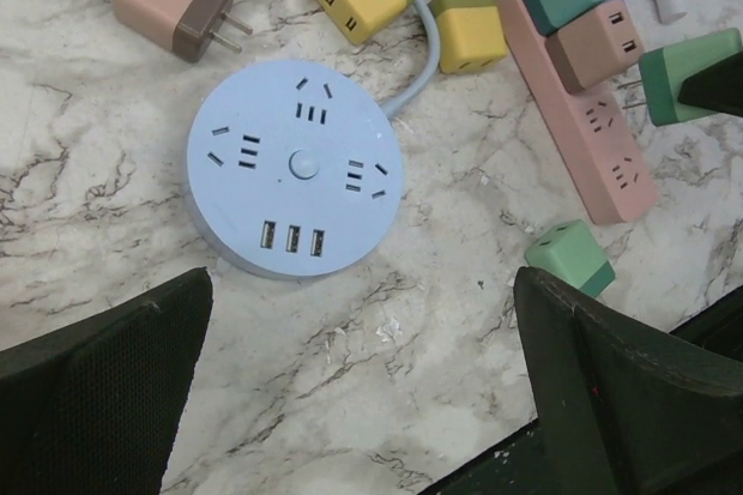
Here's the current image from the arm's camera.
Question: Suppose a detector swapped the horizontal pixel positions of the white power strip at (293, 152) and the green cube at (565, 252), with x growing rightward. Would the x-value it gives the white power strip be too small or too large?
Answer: too large

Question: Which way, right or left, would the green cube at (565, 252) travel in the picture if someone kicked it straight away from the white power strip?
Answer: right

